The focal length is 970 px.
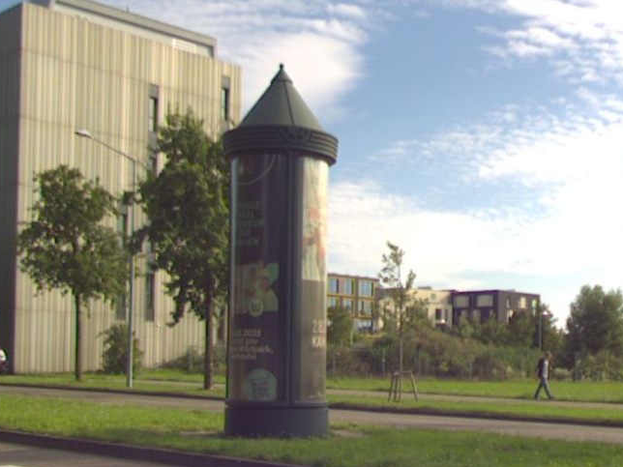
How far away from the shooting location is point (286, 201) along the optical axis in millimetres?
13788

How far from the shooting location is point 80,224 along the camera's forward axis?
43.6 metres

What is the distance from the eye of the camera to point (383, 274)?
3014 centimetres

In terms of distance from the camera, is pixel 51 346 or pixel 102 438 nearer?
pixel 102 438

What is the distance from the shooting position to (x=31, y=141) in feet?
215

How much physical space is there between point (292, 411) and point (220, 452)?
2.18 m

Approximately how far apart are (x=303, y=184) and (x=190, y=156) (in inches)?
959

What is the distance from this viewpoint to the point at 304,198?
45.9ft

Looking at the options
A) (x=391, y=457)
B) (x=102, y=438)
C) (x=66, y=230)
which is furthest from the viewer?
(x=66, y=230)

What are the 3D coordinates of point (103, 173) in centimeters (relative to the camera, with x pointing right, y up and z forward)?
(-1408, 385, 6888)

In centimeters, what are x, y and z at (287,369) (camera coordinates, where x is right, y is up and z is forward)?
(-32, -187, 1353)

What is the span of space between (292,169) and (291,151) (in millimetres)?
244

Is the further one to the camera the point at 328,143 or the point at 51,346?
the point at 51,346

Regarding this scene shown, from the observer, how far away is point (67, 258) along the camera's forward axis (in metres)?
43.7

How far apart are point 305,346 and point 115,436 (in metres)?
2.99

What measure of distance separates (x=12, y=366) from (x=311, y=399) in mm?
53154

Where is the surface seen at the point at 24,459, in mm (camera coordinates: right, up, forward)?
(-3744, -2906, 12895)

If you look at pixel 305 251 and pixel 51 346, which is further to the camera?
pixel 51 346

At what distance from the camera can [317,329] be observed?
45.9 feet

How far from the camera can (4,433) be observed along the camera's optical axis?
15.3 metres

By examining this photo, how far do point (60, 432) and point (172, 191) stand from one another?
2493 cm

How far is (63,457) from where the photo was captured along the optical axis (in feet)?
42.6

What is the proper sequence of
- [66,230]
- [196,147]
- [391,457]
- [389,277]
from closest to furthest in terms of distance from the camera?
[391,457] → [389,277] → [196,147] → [66,230]
